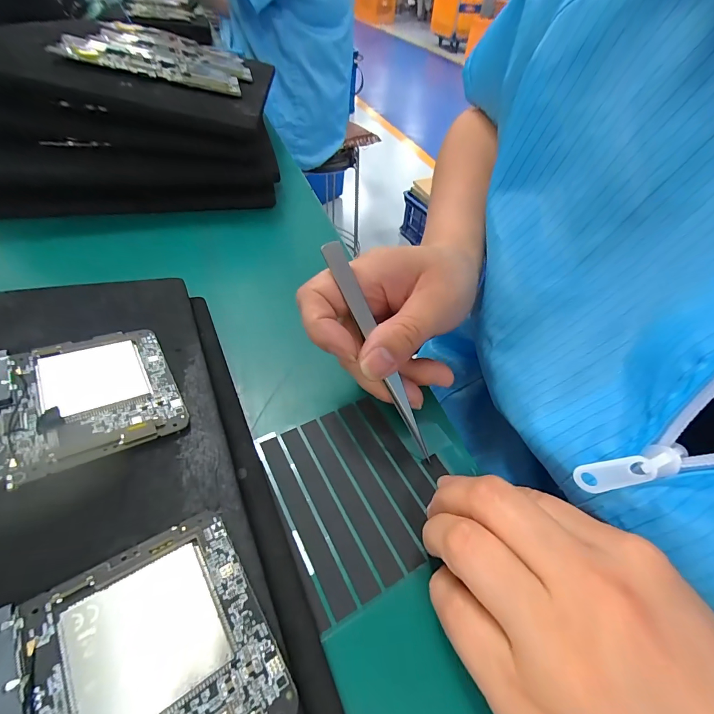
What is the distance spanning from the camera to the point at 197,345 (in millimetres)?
215

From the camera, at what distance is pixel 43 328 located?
0.648 feet

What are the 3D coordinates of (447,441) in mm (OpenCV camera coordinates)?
(51, 48, 205)

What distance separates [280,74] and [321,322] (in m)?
1.039

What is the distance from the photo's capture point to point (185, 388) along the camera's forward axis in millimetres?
192

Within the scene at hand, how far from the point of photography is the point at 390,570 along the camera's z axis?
0.539 feet

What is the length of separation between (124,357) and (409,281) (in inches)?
6.06

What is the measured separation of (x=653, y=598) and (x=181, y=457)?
17.8 centimetres

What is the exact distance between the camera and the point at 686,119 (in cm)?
13.9

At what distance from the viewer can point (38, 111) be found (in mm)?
294

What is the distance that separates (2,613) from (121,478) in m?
0.051

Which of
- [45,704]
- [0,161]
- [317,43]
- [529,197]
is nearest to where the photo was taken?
[45,704]

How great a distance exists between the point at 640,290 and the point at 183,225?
0.356 metres

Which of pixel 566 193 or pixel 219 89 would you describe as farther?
pixel 219 89

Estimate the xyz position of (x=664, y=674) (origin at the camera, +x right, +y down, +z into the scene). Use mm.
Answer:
(81, 84, 96)

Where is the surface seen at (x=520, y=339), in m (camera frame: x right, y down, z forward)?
(0.085, -0.009, 0.189)

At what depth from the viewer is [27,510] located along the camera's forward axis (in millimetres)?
136

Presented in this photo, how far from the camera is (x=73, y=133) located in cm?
30.6

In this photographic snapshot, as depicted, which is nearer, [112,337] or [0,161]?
[112,337]

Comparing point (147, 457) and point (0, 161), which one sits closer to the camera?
point (147, 457)

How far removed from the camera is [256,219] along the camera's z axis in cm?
36.7

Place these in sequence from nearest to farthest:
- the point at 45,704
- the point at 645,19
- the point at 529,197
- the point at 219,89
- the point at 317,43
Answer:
the point at 45,704 → the point at 645,19 → the point at 529,197 → the point at 219,89 → the point at 317,43

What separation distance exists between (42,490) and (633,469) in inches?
8.61
